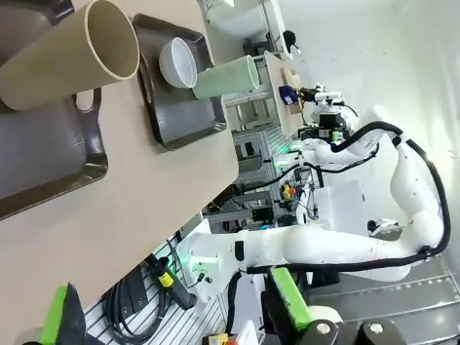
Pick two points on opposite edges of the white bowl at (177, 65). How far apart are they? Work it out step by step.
True size ≈ 10.2 cm
Opposite edges: (169, 42), (185, 88)
Size in the image = √((185 - 169)² + (88 - 42)²) = 49 px
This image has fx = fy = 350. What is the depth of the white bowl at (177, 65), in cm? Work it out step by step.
Distance from the camera = focal length × true size / size in the image = 350 × 10.2 / 49 = 72.9 cm
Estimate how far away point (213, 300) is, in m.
1.11
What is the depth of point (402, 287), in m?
3.71
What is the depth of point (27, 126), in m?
0.40
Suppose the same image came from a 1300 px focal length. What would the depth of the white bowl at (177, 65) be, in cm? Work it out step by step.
Distance from the camera = focal length × true size / size in the image = 1300 × 10.2 / 49 = 270.6 cm
